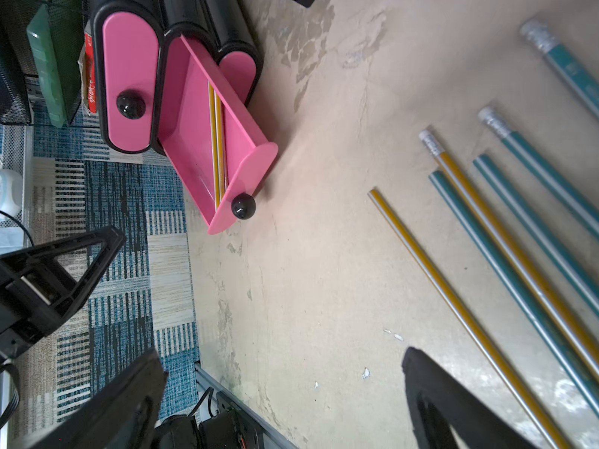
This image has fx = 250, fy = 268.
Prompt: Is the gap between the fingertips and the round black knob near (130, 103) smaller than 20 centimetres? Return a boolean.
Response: false

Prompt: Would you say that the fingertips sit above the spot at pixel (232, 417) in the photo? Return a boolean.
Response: true

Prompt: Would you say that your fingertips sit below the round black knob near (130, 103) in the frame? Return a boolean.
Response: true

